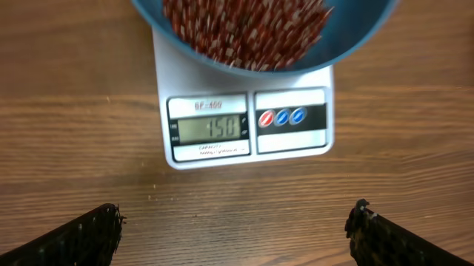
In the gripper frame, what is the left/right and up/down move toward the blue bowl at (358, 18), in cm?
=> right: 7.9 centimeters, then up: 7.2 centimeters
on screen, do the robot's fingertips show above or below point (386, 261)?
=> above
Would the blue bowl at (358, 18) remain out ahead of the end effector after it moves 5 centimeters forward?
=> yes
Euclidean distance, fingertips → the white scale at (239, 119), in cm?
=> 12.5 centimeters
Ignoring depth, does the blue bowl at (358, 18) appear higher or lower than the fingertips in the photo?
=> higher
